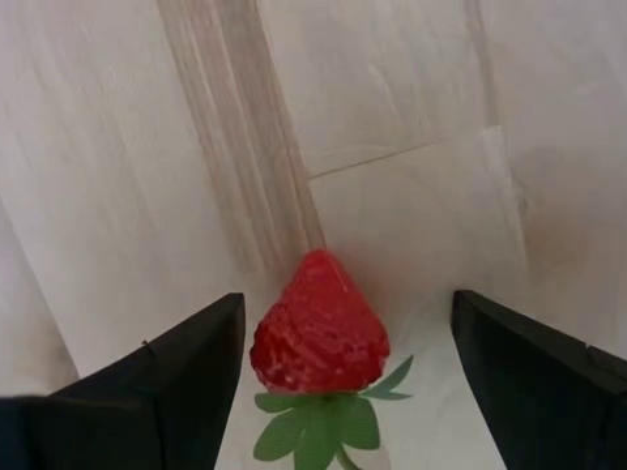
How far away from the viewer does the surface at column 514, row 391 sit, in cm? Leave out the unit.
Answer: 7.9
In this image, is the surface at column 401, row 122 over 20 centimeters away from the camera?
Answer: Nope.
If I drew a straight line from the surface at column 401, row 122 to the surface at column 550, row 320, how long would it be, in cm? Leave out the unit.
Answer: 5.9
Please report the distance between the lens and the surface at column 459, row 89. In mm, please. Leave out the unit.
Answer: 92
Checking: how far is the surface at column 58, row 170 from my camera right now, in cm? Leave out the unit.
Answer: 11.7
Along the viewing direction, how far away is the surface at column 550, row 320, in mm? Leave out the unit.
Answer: 101
